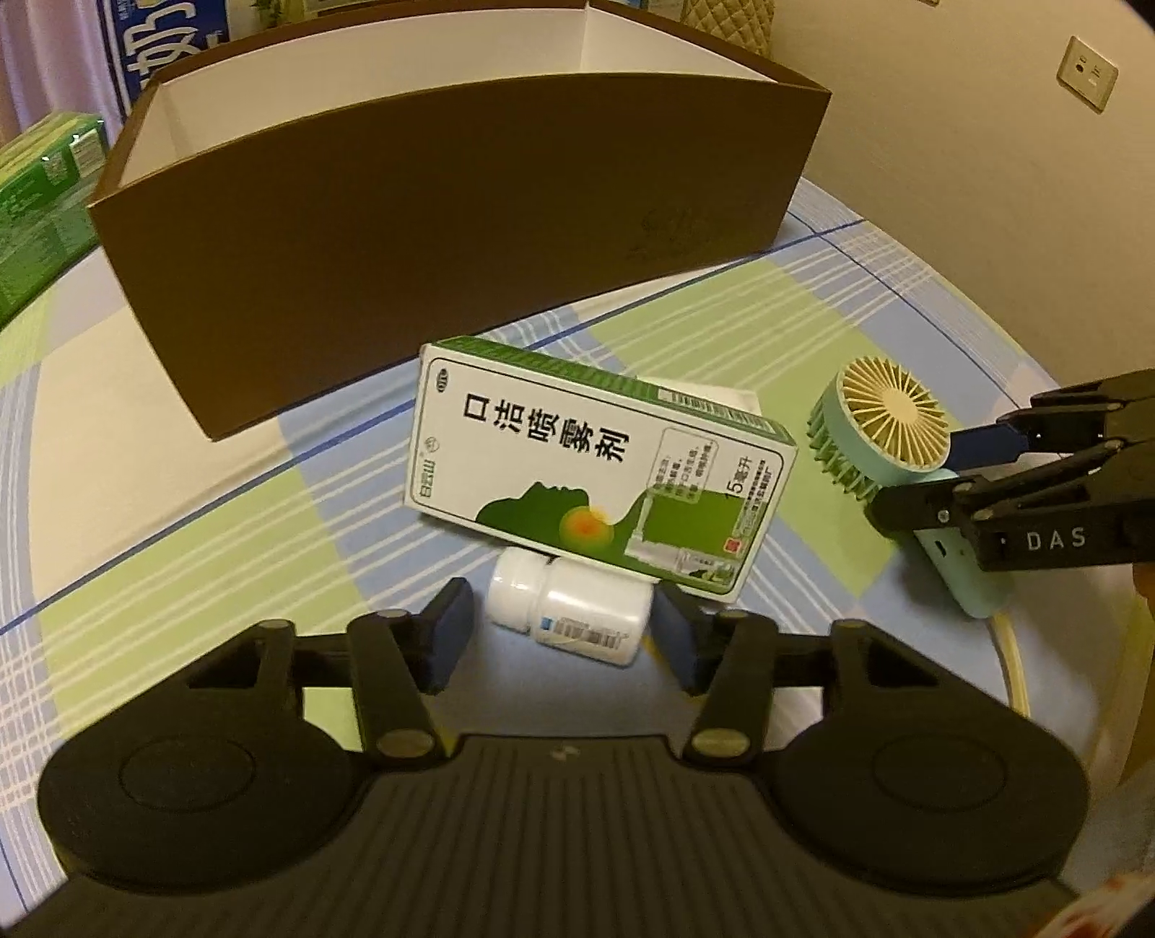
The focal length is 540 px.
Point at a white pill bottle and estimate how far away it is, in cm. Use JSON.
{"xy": [575, 607], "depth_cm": 15.1}
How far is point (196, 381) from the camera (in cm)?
16.8
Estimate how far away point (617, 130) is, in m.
0.185
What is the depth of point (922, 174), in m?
0.638
